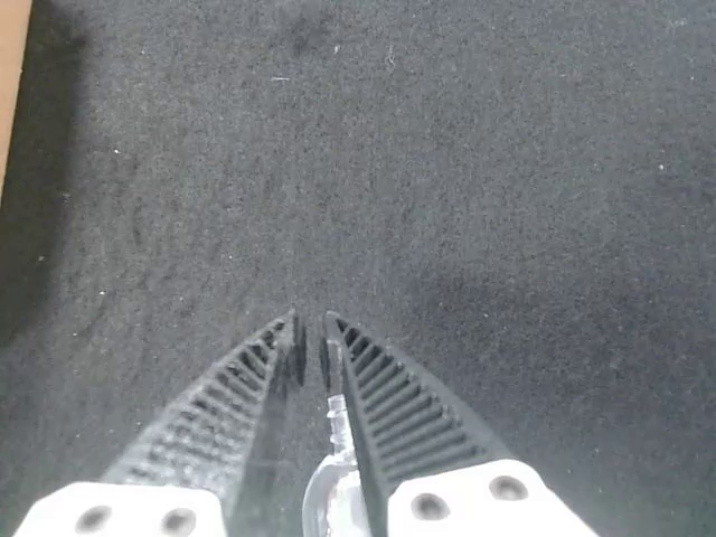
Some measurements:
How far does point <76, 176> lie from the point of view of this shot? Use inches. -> About 7.7 in.
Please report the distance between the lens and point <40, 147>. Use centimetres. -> About 20.0 cm.
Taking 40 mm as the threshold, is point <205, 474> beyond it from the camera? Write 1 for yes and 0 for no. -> 1
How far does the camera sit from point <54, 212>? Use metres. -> About 0.194 m.
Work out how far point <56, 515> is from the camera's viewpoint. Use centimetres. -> About 7.2 cm.
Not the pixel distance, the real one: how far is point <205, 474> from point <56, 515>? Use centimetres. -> About 2.1 cm.
